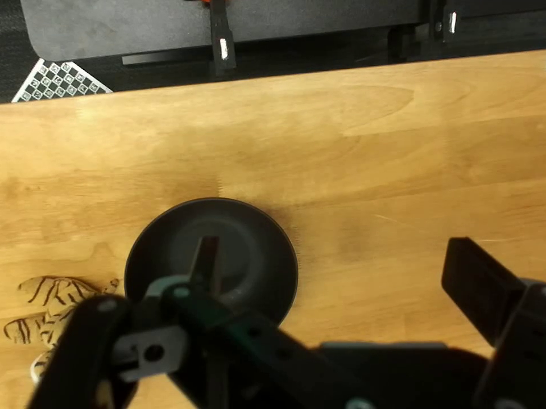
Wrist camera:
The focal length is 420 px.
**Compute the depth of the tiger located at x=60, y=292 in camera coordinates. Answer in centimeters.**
44.9 cm

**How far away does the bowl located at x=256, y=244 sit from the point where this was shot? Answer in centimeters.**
47.3 cm

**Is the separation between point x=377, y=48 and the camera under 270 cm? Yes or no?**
yes

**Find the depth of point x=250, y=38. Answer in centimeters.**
42.7 cm

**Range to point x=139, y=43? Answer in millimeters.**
407 mm

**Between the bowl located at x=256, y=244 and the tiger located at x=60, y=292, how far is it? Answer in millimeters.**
223 mm

